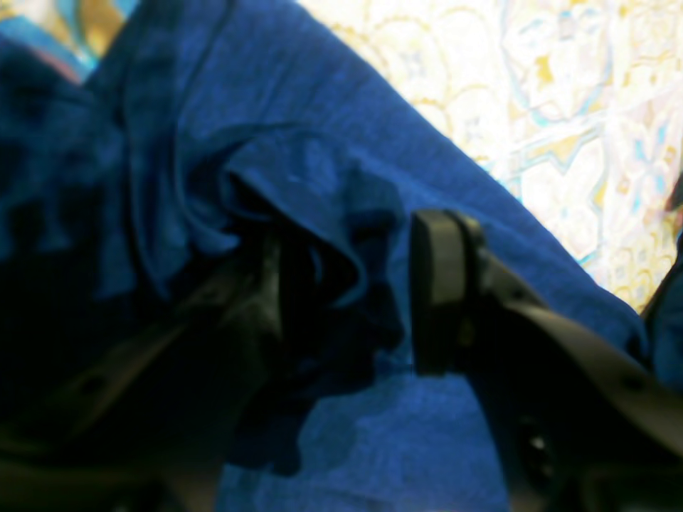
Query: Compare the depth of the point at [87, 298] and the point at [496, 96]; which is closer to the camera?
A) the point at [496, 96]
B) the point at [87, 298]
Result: B
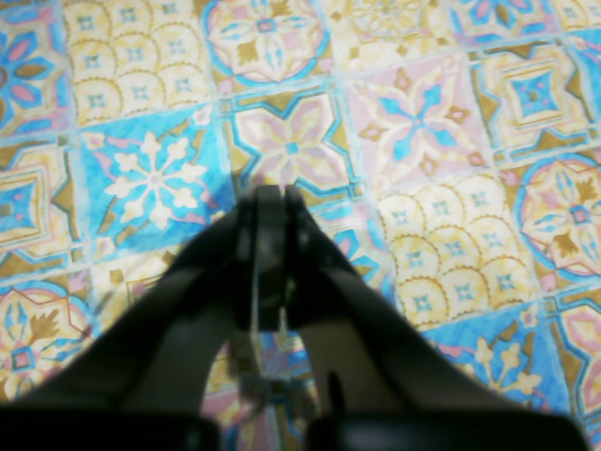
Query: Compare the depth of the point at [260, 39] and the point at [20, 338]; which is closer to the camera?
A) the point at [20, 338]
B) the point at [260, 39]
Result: A
